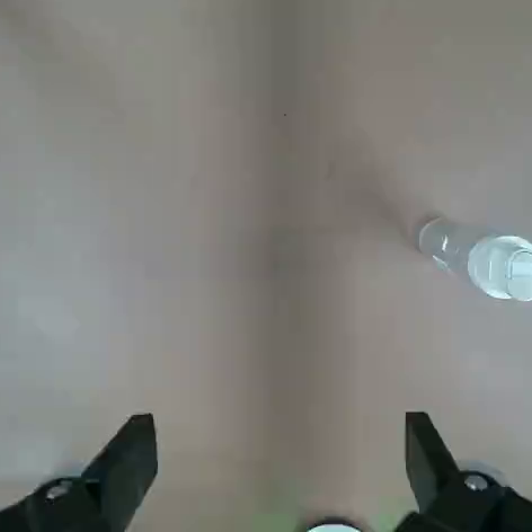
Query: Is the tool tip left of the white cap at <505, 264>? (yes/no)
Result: Yes
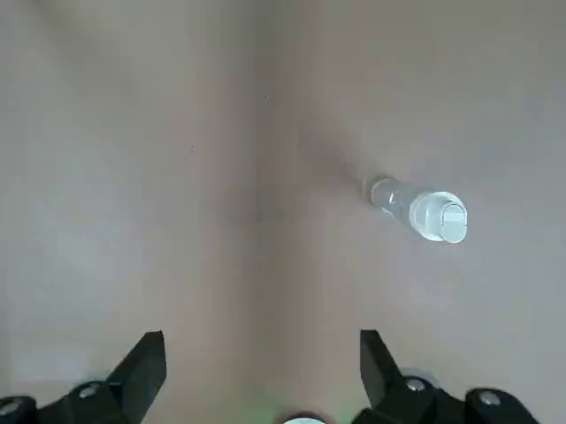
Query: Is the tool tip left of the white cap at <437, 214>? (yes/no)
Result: Yes
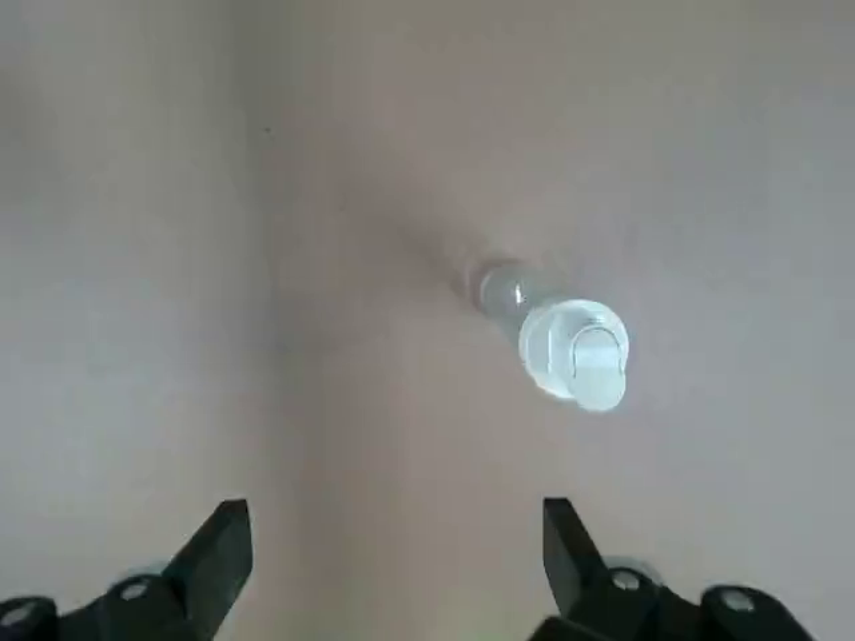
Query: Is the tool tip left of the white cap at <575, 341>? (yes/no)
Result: Yes
